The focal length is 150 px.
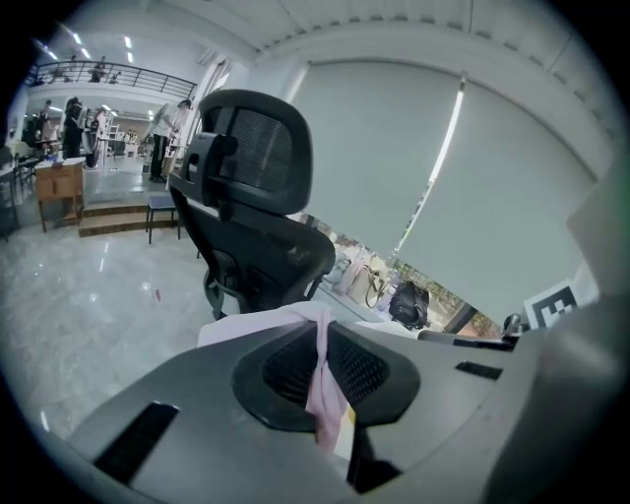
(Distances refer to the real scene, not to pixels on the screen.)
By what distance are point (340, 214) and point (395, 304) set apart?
0.876 m

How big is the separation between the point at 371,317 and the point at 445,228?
84.8cm

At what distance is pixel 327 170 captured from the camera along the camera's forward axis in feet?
4.136

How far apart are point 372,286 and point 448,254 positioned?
0.616m

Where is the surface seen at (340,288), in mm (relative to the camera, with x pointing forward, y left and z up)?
(1072, -158, -288)

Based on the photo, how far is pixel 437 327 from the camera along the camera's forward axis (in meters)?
0.836

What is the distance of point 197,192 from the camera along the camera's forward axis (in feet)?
0.628

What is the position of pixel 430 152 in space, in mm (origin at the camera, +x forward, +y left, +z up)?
(819, -821, 721)

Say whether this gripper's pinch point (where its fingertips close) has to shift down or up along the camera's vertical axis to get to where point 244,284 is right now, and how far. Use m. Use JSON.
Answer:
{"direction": "down", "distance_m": 0.087}

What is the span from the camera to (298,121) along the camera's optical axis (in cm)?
18.7

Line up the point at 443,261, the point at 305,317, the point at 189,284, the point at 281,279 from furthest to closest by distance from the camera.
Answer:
the point at 189,284
the point at 443,261
the point at 281,279
the point at 305,317

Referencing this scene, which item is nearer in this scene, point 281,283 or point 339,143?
point 281,283

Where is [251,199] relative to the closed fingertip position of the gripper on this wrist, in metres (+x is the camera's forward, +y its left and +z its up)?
(0.115, 0.118, 0.137)

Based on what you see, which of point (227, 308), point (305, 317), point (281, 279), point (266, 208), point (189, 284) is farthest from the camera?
point (189, 284)

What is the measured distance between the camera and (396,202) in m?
1.018

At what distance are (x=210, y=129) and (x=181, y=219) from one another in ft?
1.065

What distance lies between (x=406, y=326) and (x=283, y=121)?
52.00 inches

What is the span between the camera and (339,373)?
9.0cm

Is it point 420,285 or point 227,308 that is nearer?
point 227,308

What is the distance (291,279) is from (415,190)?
1.075m

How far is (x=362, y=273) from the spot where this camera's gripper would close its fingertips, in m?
1.003

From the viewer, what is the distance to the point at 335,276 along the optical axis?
1082 mm

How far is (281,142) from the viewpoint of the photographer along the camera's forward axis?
209mm

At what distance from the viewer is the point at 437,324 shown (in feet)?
2.768

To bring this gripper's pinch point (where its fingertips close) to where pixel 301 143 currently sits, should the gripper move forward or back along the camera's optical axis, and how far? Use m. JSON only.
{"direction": "forward", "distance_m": 0.104}

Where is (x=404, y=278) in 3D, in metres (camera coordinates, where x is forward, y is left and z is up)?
(1.222, -0.768, -0.253)

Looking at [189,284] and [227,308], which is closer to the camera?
[227,308]
